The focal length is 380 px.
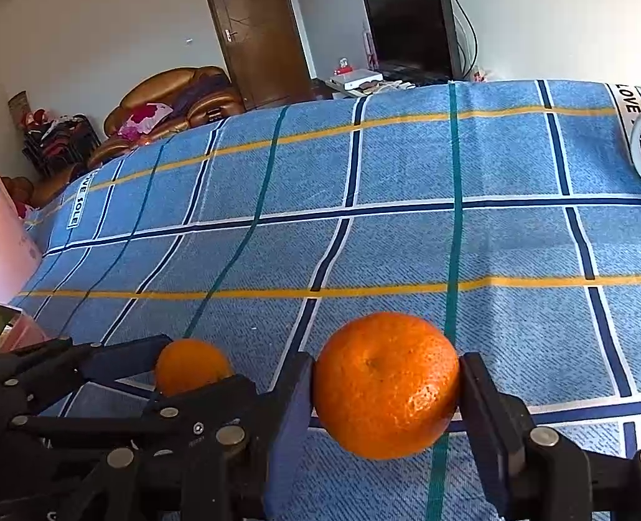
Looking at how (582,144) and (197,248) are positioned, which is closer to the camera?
(582,144)

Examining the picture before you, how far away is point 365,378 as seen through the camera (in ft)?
0.322

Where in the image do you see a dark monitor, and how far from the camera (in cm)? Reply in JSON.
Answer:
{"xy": [411, 27], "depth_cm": 142.8}

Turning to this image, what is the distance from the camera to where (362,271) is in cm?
22.3

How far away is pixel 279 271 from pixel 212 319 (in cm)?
5.3

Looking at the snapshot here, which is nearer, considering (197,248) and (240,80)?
(197,248)

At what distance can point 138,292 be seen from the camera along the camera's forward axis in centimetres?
28.3

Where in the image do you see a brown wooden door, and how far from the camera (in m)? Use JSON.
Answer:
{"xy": [254, 14], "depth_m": 3.598}

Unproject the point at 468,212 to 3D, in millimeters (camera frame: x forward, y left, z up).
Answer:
(237, -97, 32)

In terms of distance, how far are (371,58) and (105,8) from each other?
3119 mm

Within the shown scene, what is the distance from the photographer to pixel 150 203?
0.371m

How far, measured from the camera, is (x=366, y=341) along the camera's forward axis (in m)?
0.106

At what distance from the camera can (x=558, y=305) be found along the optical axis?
159mm

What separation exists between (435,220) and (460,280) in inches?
2.42

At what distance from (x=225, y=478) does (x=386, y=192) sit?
0.770ft

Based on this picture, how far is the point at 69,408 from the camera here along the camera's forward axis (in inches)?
8.03

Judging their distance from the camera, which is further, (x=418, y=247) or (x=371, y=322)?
(x=418, y=247)

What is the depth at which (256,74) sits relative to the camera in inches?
156.38

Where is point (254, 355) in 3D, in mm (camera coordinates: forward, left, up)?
(199, 36, -50)
